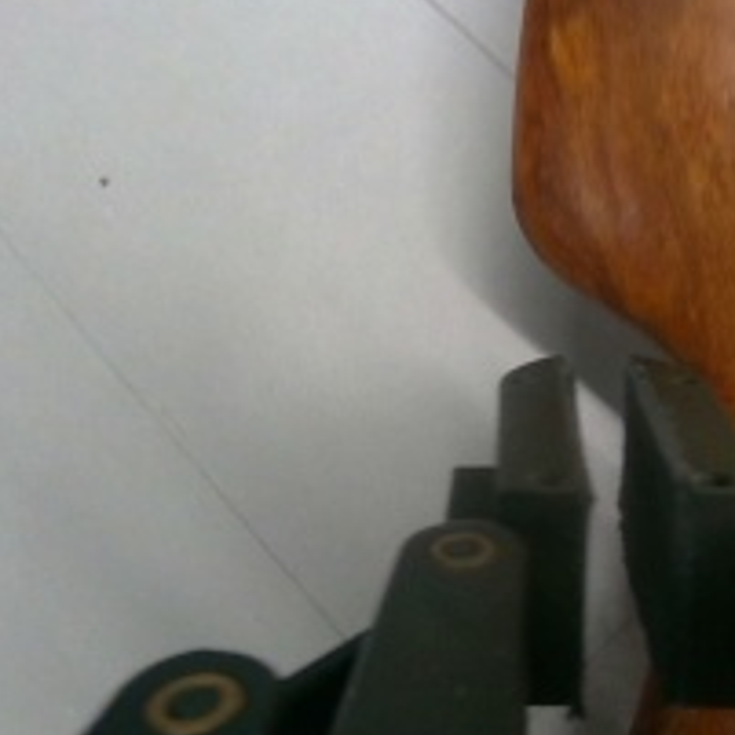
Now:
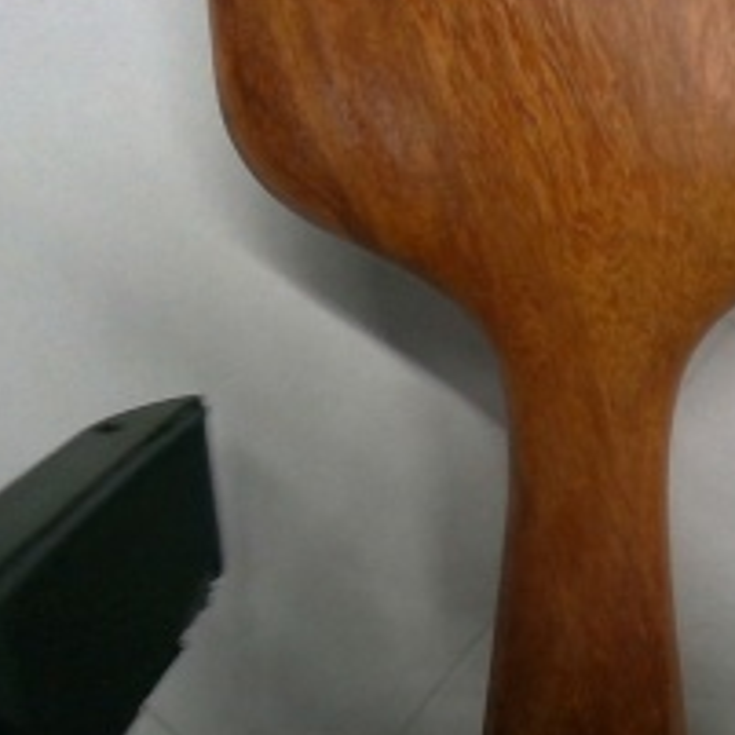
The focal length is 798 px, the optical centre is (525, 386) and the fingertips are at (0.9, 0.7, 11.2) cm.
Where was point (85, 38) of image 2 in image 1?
[369, 115]
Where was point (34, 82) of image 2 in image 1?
[324, 144]
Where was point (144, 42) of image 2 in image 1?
[414, 124]
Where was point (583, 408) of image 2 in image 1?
out of view
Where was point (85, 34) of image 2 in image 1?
[369, 112]
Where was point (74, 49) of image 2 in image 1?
[359, 122]
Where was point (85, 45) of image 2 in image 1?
[368, 121]
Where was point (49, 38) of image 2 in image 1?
[340, 112]
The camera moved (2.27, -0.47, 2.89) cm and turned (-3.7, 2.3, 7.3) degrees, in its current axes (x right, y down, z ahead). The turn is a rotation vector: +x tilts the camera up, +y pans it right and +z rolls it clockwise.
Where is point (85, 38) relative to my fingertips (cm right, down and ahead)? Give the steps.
In image 1: (369, 115)
Lens distortion: small
Corrected for the turn = (369, 115) rotated by (3.7, -2.3, -7.3) degrees = (294, 78)
Disparity in x = 294 − 85 = 209 px
Pixels from centre = 294 − 525 = -231 px
Depth = (focal length × move right − pixels from centre × move ahead) ÷ disparity = (798 × 2.27 − (-231) × 2.89) ÷ 209 = (1811.46 − (-667.59)) ÷ 209 = 2479.05 ÷ 209 = 11.9 cm
Right of the camera = (x − centre x) × depth ÷ focal length = (85 − 525) × 11.9 ÷ 798 = -6.6 cm
Down from the camera = (y − centre y) × depth ÷ focal length = (38 − 386) × 11.9 ÷ 798 = -5.2 cm
Offset = (right, down, depth) − fingertips = (-6.6, -5.2, 11.9) − (0.9, 0.7, 11.2) = (-7.5, -5.9, 0.7) cm
Would the fingertips close on that exact spot? no
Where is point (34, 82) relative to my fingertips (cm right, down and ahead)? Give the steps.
In image 1: (324, 144)
Lens distortion: small
Corrected for the turn = (324, 144) rotated by (3.7, -2.3, -7.3) degrees = (251, 114)
Disparity in x = 251 − 34 = 217 px
Pixels from centre = 251 − 525 = -274 px
Depth = (focal length × move right − pixels from centre × move ahead) ÷ disparity = (798 × 2.27 − (-274) × 2.89) ÷ 217 = (1811.46 − (-791.86)) ÷ 217 = 2603.32 ÷ 217 = 12.0 cm
Right of the camera = (x − centre x) × depth ÷ focal length = (34 − 525) × 12.0 ÷ 798 = -7.4 cm
Down from the camera = (y − centre y) × depth ÷ focal length = (82 − 386) × 12.0 ÷ 798 = -4.6 cm
Offset = (right, down, depth) − fingertips = (-7.4, -4.6, 12.0) − (0.9, 0.7, 11.2) = (-8.3, -5.3, 0.8) cm
Would the fingertips close on that exact spot? no
